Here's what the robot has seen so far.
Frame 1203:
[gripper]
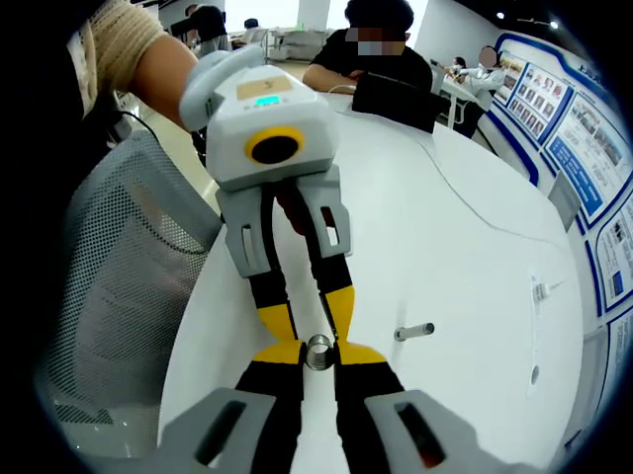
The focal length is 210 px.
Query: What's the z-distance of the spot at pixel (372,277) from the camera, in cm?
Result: 23.5
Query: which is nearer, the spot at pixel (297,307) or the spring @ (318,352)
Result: spring @ (318,352)
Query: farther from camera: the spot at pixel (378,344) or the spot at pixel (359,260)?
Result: spot at pixel (359,260)
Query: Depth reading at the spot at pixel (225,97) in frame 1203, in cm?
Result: 6.9
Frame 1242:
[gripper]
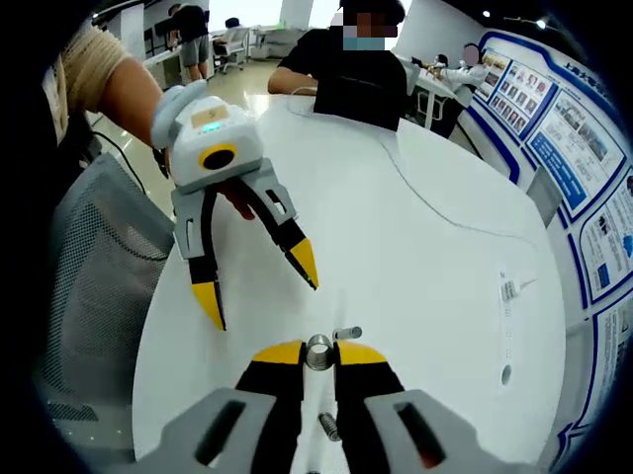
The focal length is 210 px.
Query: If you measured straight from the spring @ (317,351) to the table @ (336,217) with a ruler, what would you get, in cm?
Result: 21.6
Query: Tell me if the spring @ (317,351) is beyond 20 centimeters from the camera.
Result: no
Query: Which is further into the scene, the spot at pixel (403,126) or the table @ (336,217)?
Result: spot at pixel (403,126)
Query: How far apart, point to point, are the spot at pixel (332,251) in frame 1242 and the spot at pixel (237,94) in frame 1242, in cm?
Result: 244.0
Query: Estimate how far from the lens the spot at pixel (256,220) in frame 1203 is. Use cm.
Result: 12.9
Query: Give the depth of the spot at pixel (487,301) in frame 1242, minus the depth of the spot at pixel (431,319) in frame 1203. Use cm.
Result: 6.2
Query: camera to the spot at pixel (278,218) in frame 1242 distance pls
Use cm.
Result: 17.9
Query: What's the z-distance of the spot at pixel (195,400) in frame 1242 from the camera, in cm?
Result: 15.2
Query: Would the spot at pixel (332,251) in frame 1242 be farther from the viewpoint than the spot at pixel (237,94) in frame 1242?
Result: no
